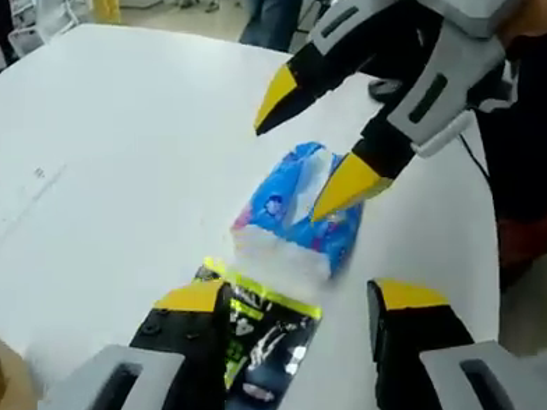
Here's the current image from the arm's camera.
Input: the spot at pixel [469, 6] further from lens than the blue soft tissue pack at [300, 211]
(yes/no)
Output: No.
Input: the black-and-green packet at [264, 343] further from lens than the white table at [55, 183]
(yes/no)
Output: No.
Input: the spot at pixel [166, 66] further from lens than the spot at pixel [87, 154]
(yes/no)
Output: Yes.
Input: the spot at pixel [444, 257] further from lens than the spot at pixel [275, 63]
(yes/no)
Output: No.
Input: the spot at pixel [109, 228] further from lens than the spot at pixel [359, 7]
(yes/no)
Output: Yes.
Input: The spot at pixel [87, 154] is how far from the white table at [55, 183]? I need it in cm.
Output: Roughly 6.5 cm.
